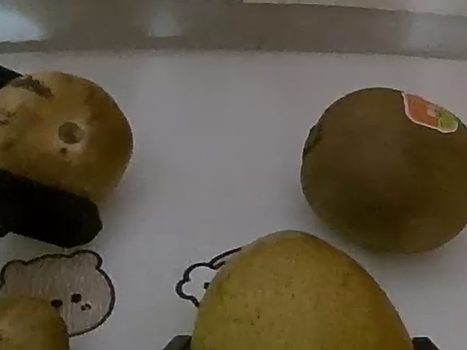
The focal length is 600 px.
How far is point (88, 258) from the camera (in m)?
0.187
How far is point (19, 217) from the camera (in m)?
0.156
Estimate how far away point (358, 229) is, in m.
0.198
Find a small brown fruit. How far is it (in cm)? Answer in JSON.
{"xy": [21, 337], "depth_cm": 13.8}
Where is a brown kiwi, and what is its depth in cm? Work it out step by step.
Location: (391, 171)
Opposite edges: (385, 251), (400, 92)
Size in the image = sqrt((400 - 385)^2 + (251 - 92)^2) = 160 px
Physical size ≈ 5.4 cm
Distance = focal length * physical size / size in the image = 600 * 5.4 / 160 = 20.2 cm
